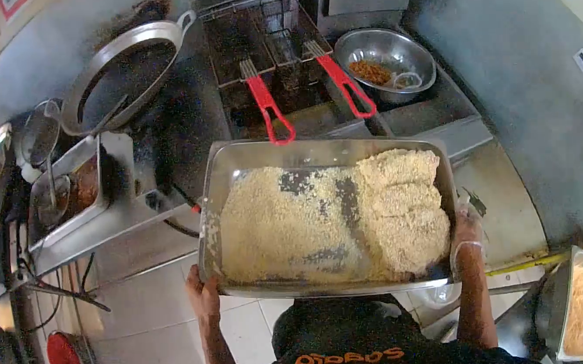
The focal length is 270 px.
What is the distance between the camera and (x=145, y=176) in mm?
780

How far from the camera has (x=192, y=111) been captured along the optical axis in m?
0.81

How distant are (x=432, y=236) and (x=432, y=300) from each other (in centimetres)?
82.4

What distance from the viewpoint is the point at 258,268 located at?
1.811 ft

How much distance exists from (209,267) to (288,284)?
0.545 feet

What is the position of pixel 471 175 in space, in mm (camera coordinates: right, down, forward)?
(812, -33, 1023)

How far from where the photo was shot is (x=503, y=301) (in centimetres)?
168.8

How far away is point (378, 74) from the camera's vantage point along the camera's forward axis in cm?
96.2

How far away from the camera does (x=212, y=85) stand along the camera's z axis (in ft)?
2.64

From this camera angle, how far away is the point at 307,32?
84.6 centimetres

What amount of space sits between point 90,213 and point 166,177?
0.34m

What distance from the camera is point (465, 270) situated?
15.35 inches

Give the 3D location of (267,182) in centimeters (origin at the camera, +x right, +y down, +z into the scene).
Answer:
(-5.6, 0.1, 63.1)

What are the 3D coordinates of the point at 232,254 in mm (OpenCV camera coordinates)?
(-131, 155, 557)

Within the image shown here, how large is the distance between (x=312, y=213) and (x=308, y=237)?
55 millimetres

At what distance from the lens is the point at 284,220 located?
23.29 inches
